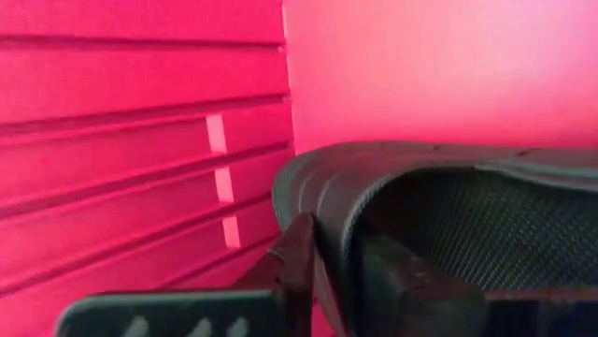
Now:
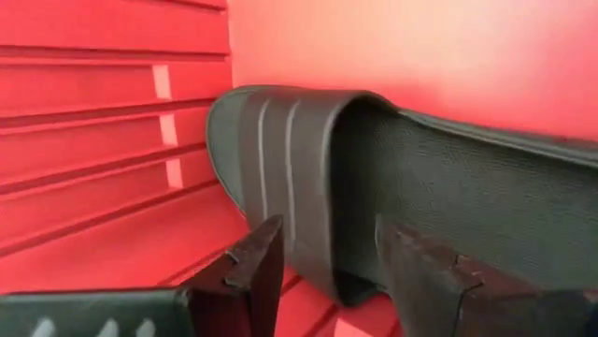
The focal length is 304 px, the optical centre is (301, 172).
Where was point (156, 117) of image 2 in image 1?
[211, 172]
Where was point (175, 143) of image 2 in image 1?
[231, 199]
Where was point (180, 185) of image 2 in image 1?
[238, 245]
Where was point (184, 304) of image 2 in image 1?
on the gripper
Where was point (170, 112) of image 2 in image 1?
[226, 165]
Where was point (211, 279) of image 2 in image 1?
on the gripper
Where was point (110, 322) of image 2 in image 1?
on the gripper
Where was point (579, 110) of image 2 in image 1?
out of view
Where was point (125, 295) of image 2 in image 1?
on the gripper
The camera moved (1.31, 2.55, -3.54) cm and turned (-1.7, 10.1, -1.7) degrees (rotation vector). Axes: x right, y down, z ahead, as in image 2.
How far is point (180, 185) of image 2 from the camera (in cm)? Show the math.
Match in image 1: (238, 245)
Lens distortion: small
With the camera's turn undone = (238, 245) rotated by (1.7, -10.1, 1.7) degrees = (178, 236)
Parallax in y = 236 - 185 = 51 px
Pixels from centre = 236 - 172 = 64 px
Depth = (focal length * move down - pixels from centre * move ahead) / parallax = (304 * 2.55 - 64 * (-3.54)) / 51 = (775.2 - (-226.56)) / 51 = 1001.76 / 51 = 19.6 cm
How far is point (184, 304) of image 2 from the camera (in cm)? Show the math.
Match in image 1: it moves with the camera, so can't triangulate
Estimated depth: about 3.6 cm
